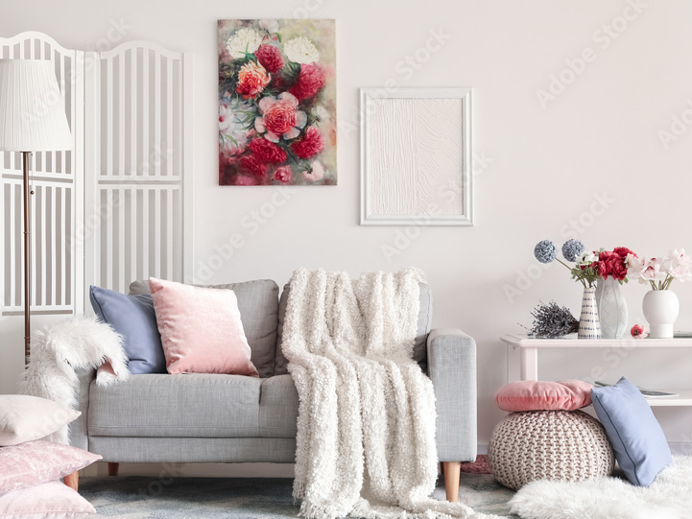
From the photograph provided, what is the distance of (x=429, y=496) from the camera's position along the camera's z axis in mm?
2952

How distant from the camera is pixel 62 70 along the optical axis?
3.75m

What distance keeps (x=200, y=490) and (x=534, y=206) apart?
2061 millimetres

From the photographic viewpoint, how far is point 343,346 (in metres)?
3.30

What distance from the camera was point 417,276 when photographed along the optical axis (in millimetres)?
3474

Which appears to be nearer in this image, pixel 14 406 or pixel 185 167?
pixel 14 406

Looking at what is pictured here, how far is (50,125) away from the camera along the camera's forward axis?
10.9ft

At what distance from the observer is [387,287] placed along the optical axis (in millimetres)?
3412

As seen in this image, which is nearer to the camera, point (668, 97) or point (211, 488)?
point (211, 488)

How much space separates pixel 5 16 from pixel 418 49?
2.03 m

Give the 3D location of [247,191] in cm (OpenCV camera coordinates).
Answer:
(-49, -33, 397)

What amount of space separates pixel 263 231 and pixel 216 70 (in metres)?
0.83

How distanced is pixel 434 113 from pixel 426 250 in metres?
0.68

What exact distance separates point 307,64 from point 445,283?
1.27 m

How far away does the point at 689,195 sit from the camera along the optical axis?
401 cm

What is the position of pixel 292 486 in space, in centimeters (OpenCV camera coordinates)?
(-21, 90, 323)

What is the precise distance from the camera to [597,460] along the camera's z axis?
3034 mm

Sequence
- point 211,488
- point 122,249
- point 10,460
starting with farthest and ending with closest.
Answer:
point 122,249 > point 211,488 > point 10,460

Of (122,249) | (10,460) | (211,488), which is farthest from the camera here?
(122,249)

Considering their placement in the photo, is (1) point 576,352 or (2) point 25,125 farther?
(1) point 576,352

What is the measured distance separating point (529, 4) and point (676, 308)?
5.28 ft

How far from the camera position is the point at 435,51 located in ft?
13.1

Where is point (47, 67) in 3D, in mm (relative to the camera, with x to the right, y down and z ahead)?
(-1251, -804, 3357)
